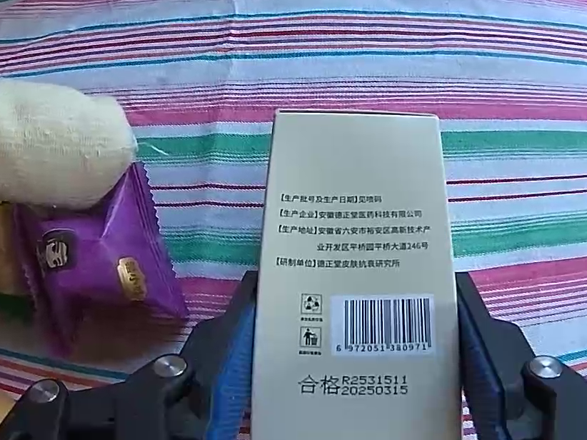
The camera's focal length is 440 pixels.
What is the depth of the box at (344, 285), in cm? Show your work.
Real span ≈ 4.9 cm
Endpoints: (258, 283), (455, 288)
Span in the image = sqrt((455 - 258)^2 + (288 - 283)^2) = 197 px
Depth = focal length * real span / span in the image = 440 * 4.9 / 197 = 10.9 cm
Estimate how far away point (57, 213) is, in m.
0.125
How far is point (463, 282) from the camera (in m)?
0.110
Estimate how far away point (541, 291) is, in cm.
15.6
